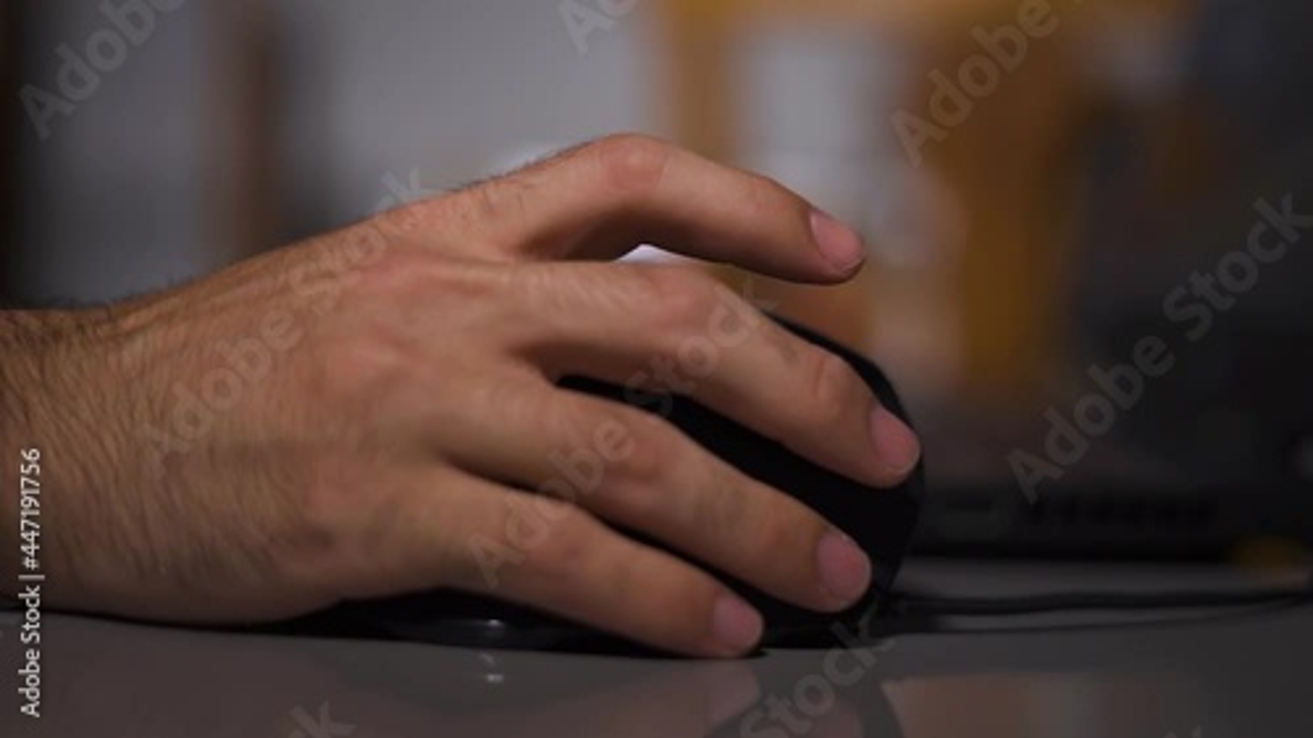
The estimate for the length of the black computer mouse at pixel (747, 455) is 10.5 cm.
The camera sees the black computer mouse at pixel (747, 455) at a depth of 44.6 cm.
